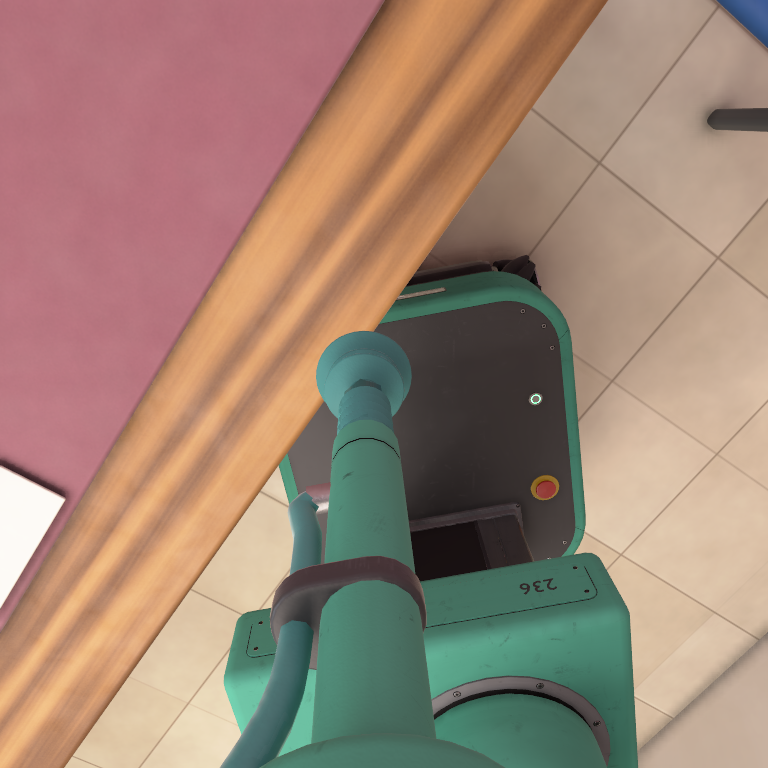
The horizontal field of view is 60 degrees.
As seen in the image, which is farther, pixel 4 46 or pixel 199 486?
pixel 199 486

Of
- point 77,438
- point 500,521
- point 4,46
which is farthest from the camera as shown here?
point 500,521

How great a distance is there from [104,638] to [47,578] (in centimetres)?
7.8

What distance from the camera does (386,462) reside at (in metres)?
0.158

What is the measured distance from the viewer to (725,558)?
1517mm

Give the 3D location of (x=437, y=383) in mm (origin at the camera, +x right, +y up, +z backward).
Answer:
(84, 1, -1046)

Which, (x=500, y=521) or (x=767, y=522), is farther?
(x=767, y=522)

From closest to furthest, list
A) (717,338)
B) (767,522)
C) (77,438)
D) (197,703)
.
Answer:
(77,438)
(717,338)
(767,522)
(197,703)

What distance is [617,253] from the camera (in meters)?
1.247

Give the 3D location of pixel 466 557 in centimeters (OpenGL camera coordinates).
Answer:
(12.8, -26.8, -103.6)

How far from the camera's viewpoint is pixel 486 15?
17.10 inches

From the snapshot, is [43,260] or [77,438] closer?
[43,260]

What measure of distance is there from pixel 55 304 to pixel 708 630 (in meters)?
1.631

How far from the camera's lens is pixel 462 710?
0.490m

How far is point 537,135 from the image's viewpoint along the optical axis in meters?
1.164

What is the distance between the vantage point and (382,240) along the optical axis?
48.5cm

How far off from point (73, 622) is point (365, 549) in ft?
1.899

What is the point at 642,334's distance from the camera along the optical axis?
4.292 feet

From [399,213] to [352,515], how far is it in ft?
1.228

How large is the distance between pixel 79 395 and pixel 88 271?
3.85 inches

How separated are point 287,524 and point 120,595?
85.3cm

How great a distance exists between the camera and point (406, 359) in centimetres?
22.9

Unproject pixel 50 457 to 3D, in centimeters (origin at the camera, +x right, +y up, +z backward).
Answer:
(-26.4, -5.8, -53.0)
